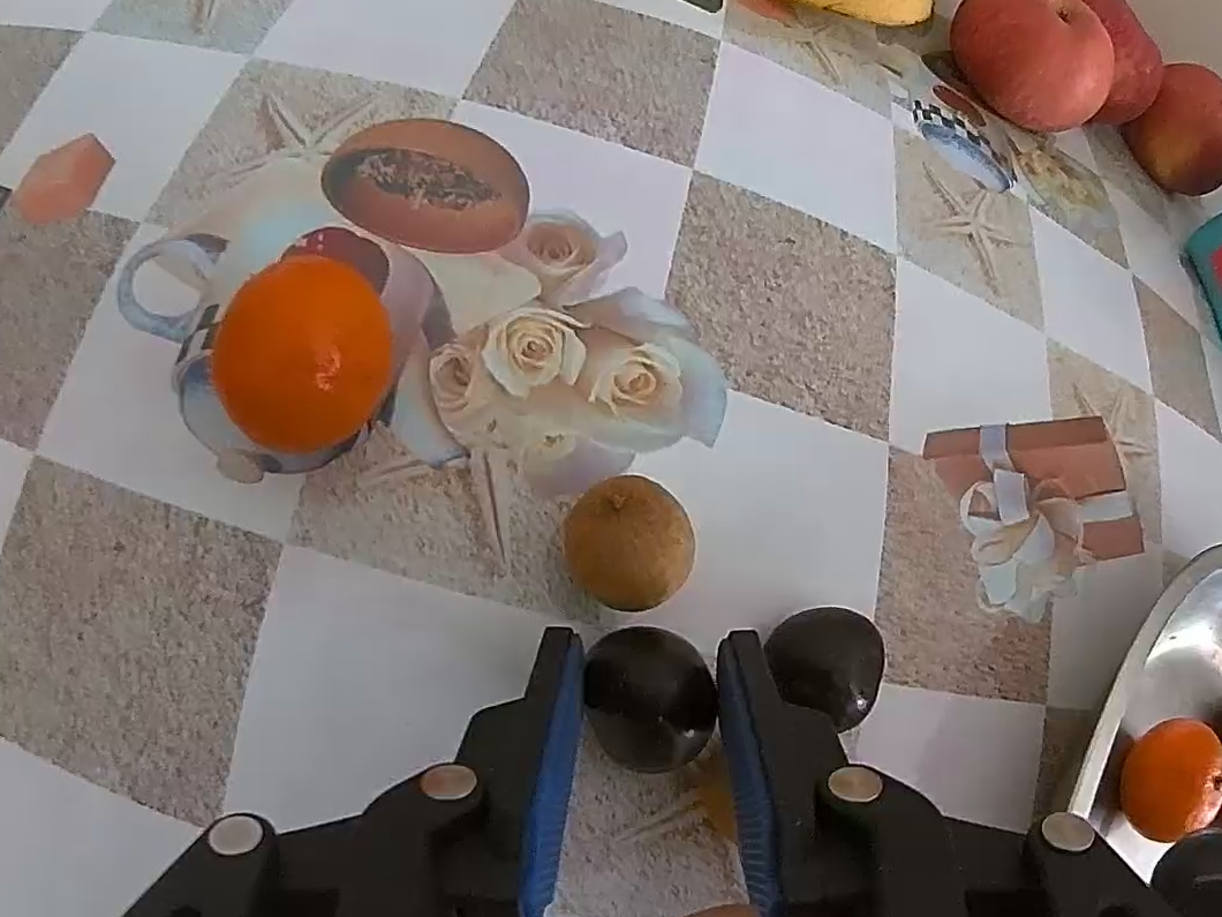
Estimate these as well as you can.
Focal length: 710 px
An instruction says 'move ___ from the orange at (304, 354) to reach the dark brown round fruit at (648, 712)' in the camera's view. Which word would make it wrong, right or left?
(A) left
(B) right
A
Which direction, right or left in the image, do you nudge the orange at (304, 354) to move it nearer the dark brown round fruit at (648, 712)?
(A) right
(B) left
A
With y measured downward from the top of the image, whose center has the higher y number, the dark brown round fruit at (648, 712) or the orange at (304, 354)?
(A) the orange
(B) the dark brown round fruit
B
Scanning the photo bottom row first and moving up, which gets encountered later, the dark brown round fruit at (648, 712) or the brown longan?
(A) the brown longan
(B) the dark brown round fruit
A
